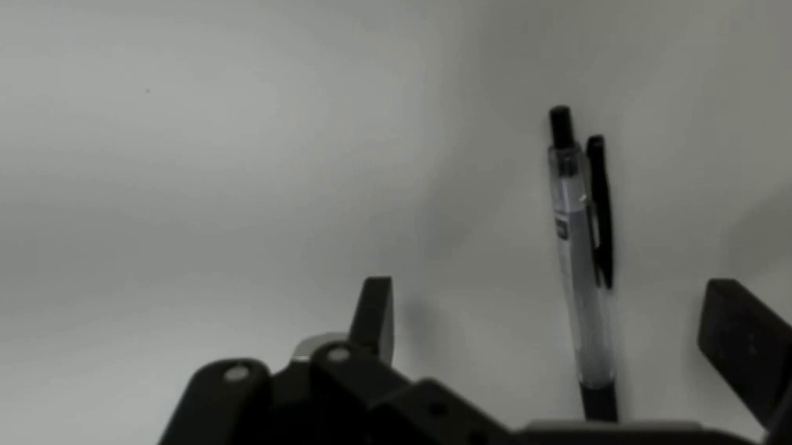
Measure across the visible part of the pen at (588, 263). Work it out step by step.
Real span ≈ 1.5 cm
Edges: (561, 266), (612, 261)
Span in the image = √((612 − 561)² + (266 − 261)²) = 51 px
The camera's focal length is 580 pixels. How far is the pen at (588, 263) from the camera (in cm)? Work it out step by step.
Depth = focal length × real span / span in the image = 580 × 1.5 / 51 = 17.1 cm
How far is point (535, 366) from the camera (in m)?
0.197
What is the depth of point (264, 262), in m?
0.184
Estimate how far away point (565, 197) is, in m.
0.166
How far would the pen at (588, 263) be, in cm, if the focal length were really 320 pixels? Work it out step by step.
Depth = focal length × real span / span in the image = 320 × 1.5 / 51 = 9.4 cm
